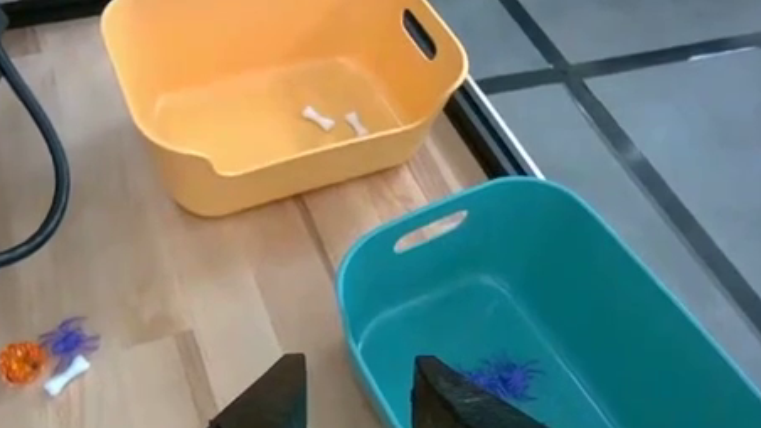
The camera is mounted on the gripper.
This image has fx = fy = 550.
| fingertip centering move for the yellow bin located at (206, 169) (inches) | 2.8 to the left and 0.6 up |
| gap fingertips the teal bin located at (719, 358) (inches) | 8.7 |
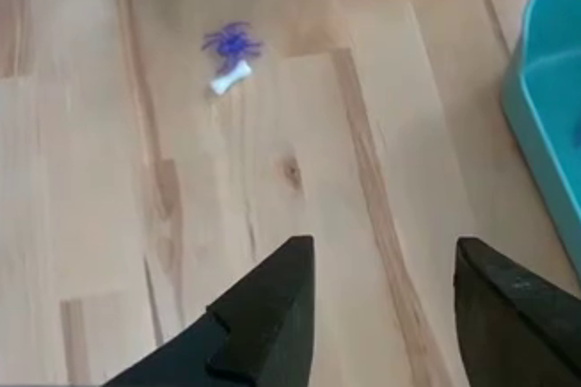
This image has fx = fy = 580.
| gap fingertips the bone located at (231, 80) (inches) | 9.3 |
